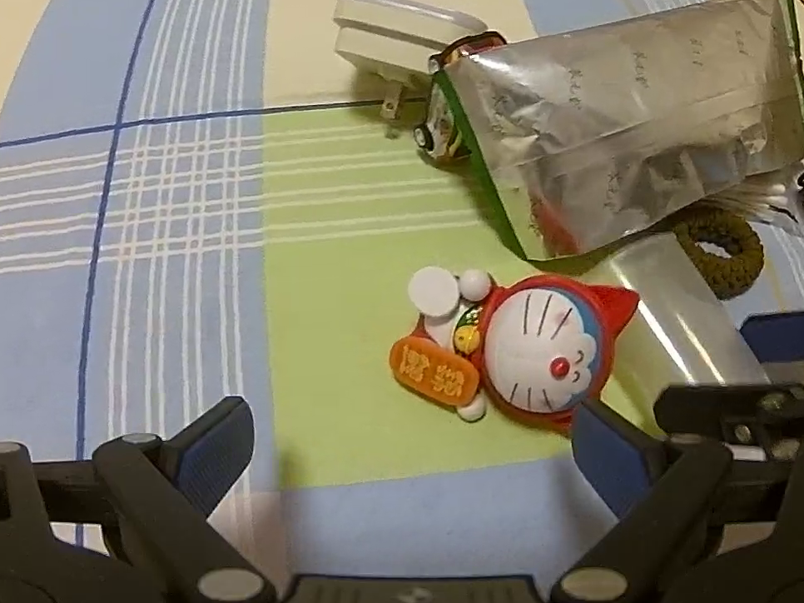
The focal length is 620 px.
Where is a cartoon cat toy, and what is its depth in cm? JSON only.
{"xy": [531, 345], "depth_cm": 18.0}
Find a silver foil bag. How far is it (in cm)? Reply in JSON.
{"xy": [609, 127], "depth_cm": 21.5}
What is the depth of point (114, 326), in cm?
21.8
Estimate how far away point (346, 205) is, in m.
0.255
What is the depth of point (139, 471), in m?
0.084
